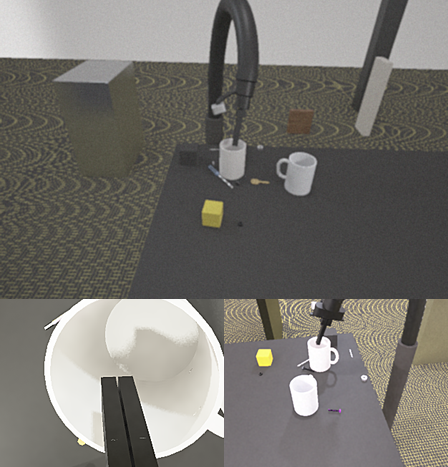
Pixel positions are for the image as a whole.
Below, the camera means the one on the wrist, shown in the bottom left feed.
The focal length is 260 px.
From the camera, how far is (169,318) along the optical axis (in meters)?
0.206

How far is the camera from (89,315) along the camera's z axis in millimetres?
148

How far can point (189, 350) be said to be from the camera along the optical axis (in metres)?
0.212

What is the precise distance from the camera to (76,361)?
161 mm
